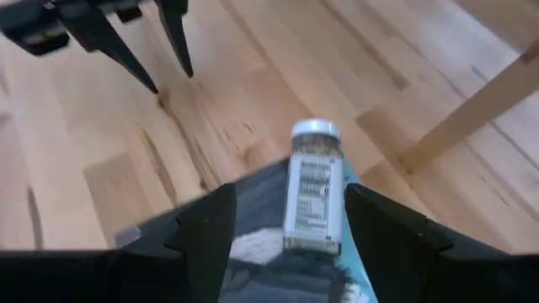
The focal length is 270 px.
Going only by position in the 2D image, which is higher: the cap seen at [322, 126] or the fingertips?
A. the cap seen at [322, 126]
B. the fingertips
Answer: A
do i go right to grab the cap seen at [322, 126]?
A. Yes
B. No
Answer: A
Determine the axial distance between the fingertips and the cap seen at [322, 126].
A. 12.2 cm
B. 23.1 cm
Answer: A
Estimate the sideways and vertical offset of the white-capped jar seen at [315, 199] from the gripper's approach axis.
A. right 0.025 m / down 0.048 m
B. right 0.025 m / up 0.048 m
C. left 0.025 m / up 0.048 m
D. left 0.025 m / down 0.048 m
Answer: A
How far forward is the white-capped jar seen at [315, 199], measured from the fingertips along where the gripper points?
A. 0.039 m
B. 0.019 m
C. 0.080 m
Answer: C
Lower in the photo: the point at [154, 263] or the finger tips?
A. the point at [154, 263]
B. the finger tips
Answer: A
